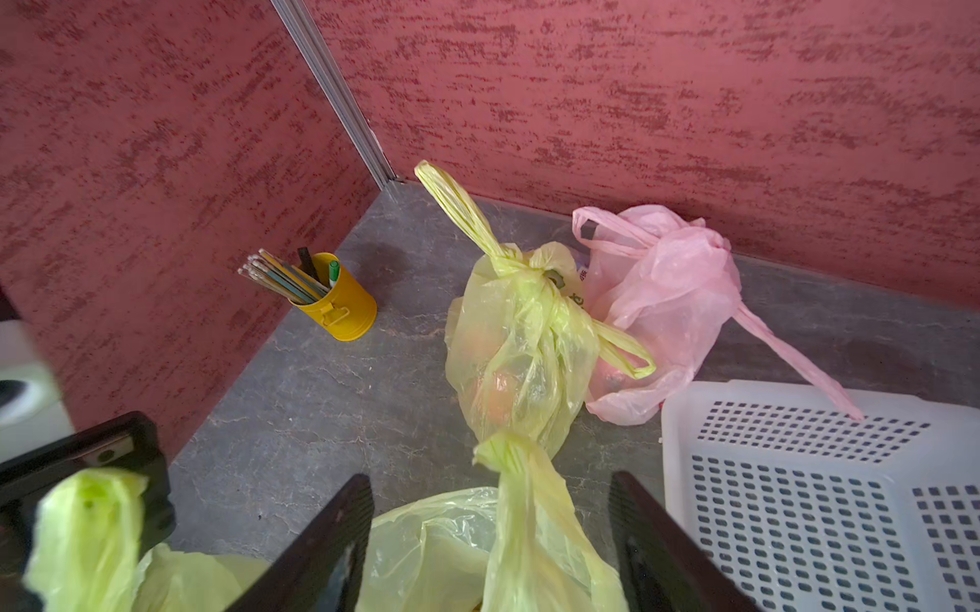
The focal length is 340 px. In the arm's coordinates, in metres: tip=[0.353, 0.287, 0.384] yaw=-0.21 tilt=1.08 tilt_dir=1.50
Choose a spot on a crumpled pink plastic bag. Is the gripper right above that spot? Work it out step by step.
Crumpled pink plastic bag: pixel (662, 296)
Going straight down, the gripper lands at: (566, 537)
Offset right in the picture ~ 0.123 m
Offset up in the picture ~ 0.179 m
Picture right, in the arm's axes = (cos(yaw), sin(yaw)) = (cos(-0.21), sin(-0.21)) = (0.978, -0.208)
Picture up, in the arm's axes = (-sin(yaw), cos(yaw)) = (0.208, 0.978)
Move = offset right * picture right + offset up * picture up = 0.123 * (0.978, -0.208) + 0.179 * (0.208, 0.978) = (0.158, 0.149) m
Goal = tip + move = (0.353, 0.287) + (0.158, 0.149) = (0.511, 0.436) m
Distance to move = sqrt(0.158**2 + 0.149**2) = 0.217 m
Lined up (within 0.02 m)? 0.217 >= 0.02, so no
